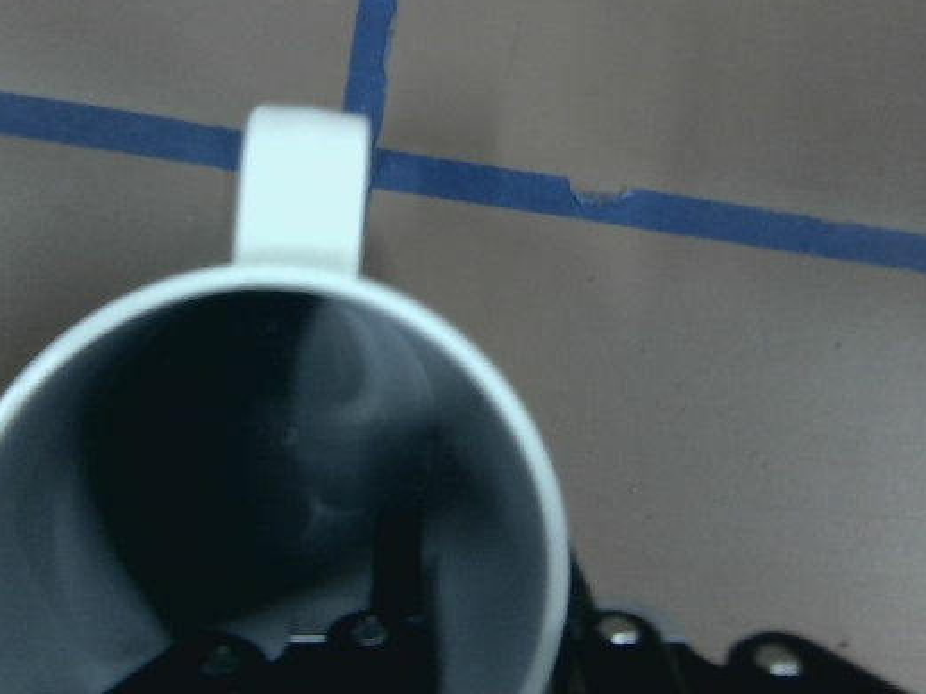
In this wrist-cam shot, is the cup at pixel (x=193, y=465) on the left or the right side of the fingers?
Should be left.

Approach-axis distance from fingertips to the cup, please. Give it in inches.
The cup: 1.5 in.

